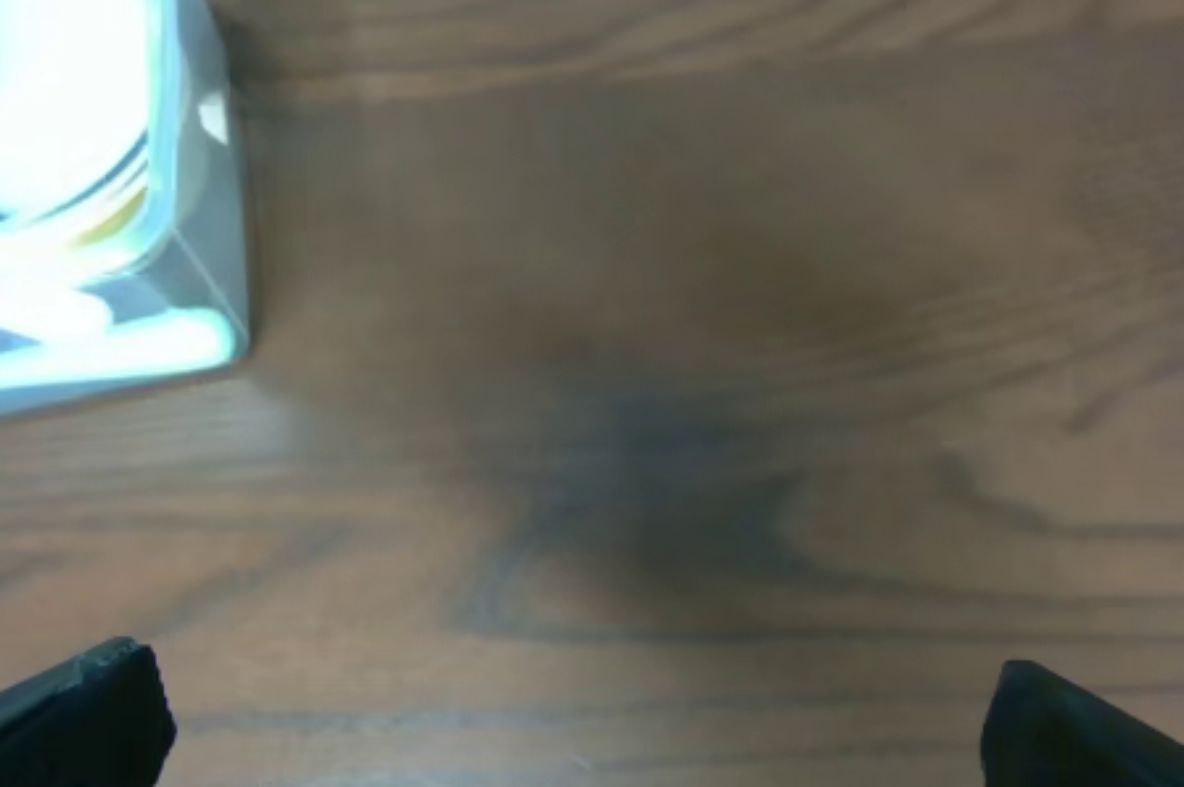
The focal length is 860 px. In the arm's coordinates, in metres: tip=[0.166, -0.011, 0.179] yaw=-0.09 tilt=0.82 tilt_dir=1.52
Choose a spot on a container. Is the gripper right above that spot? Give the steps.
Container: pixel (22, 133)
Spot straight below the gripper: (592, 746)
Error right in the image ~ -0.223 m
Error up in the image ~ 0.222 m
Image right, in the arm's axes = (cos(yaw), sin(yaw)) = (cos(-0.09), sin(-0.09)) = (0.996, -0.090)
Image up, in the arm's axes = (-sin(yaw), cos(yaw)) = (0.090, 0.996)
Move = error right * image right + error up * image up = -0.223 * (0.996, -0.090) + 0.222 * (0.090, 0.996) = (-0.202, 0.241) m
Target = tip + move = (0.166, -0.011) + (-0.202, 0.241) = (-0.036, 0.230) m
Length of the move = sqrt((-0.202)**2 + 0.241**2) = 0.314 m
Lined up (within 0.02 m)? 0.314 >= 0.02, so no
